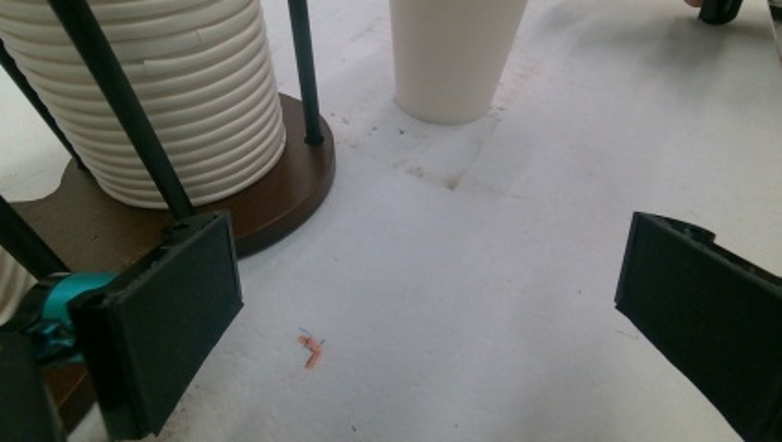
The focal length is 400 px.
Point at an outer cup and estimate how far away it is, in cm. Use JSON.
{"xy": [454, 34], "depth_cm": 17.2}
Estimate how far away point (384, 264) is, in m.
0.146
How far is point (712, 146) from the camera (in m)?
0.205
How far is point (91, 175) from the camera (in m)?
0.157
